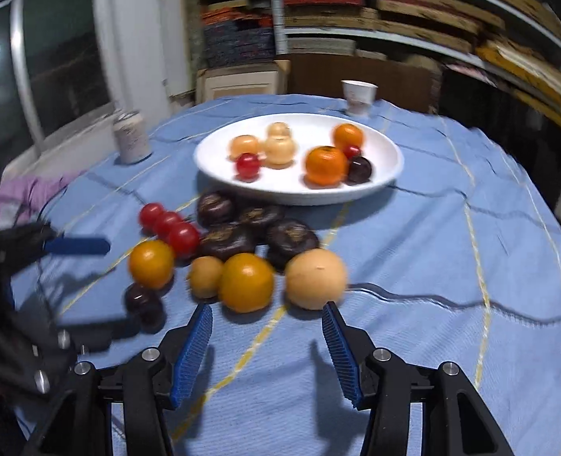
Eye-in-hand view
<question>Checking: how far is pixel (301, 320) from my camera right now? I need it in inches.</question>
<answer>Approx. 6.0 in.</answer>
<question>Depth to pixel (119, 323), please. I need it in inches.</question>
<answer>Approx. 4.1 in.</answer>
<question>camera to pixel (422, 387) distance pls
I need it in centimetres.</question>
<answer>Approx. 5.8 cm.</answer>
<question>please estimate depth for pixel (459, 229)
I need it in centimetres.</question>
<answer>Approx. 21.2 cm.</answer>
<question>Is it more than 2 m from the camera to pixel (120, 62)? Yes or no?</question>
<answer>No.</answer>
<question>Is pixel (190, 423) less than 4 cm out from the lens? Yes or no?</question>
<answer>No.</answer>
